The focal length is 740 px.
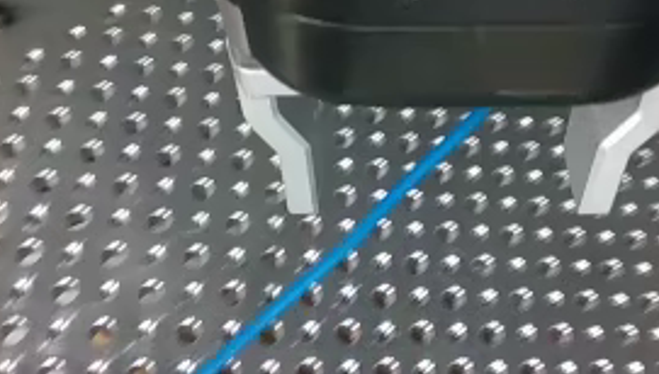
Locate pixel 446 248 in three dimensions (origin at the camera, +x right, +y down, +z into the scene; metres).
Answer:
(0.047, 0.025, 0.297)

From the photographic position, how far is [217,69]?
321 millimetres

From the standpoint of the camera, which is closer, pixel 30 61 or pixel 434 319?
pixel 434 319

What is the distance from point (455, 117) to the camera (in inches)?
12.95

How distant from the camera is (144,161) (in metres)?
0.296

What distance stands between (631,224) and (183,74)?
8.04 inches

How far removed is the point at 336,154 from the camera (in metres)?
0.310

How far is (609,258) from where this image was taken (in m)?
0.305

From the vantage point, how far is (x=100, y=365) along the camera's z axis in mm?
257

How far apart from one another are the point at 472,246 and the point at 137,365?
135mm

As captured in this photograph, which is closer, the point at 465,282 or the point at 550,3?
the point at 550,3

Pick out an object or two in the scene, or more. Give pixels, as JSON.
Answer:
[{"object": "blue cable", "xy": [353, 244]}]

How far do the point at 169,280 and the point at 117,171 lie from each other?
0.163 feet

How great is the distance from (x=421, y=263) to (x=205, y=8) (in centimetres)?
15.2

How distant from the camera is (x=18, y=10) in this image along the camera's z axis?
0.322 meters

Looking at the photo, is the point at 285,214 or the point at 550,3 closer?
the point at 550,3

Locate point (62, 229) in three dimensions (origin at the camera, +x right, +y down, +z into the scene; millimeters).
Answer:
(-96, 15, 278)

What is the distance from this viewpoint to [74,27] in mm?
321
